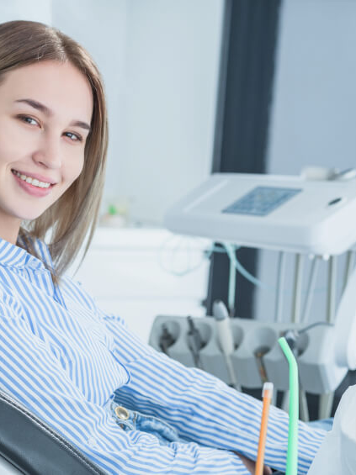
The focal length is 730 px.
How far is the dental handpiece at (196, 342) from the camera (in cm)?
180.6
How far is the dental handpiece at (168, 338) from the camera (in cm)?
184.4
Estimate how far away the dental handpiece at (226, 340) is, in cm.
174.1
